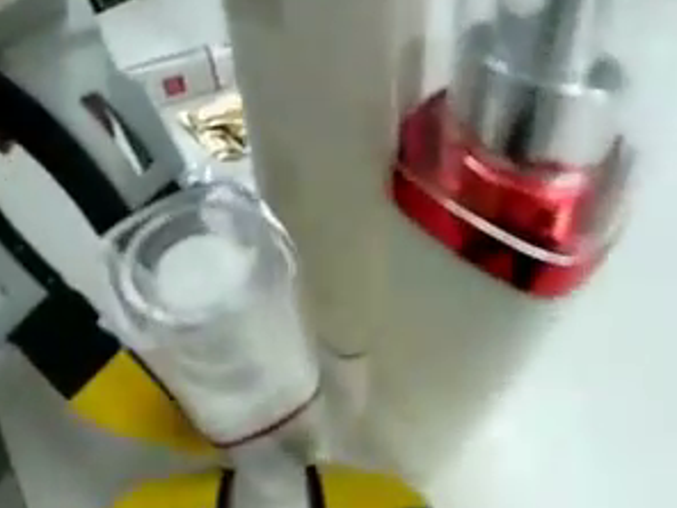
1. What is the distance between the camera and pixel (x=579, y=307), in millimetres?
197 mm.
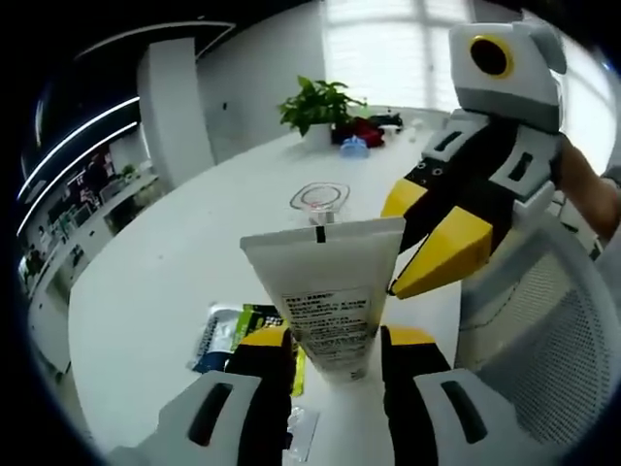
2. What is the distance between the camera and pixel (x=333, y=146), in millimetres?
944 mm.
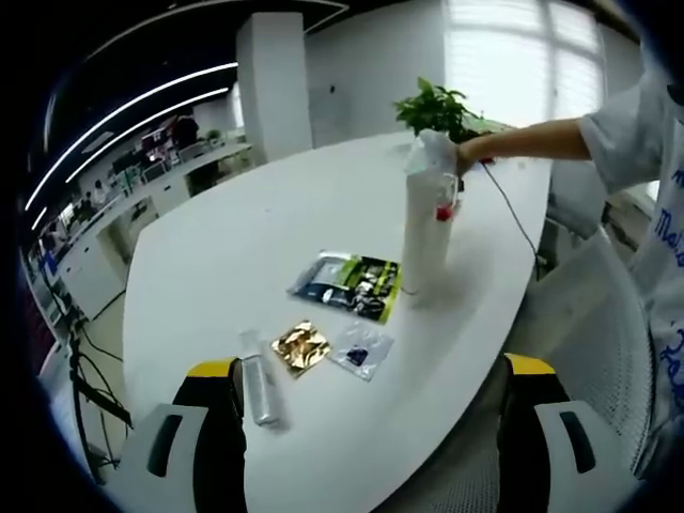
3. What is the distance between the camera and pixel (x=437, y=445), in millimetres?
167 mm.
